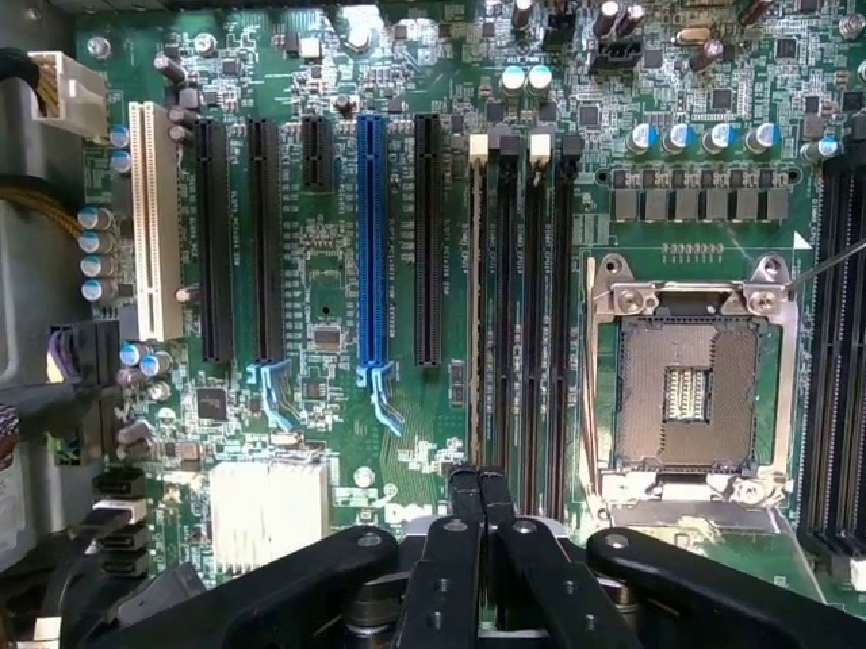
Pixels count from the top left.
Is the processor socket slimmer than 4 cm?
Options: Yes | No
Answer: No
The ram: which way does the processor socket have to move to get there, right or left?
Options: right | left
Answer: left
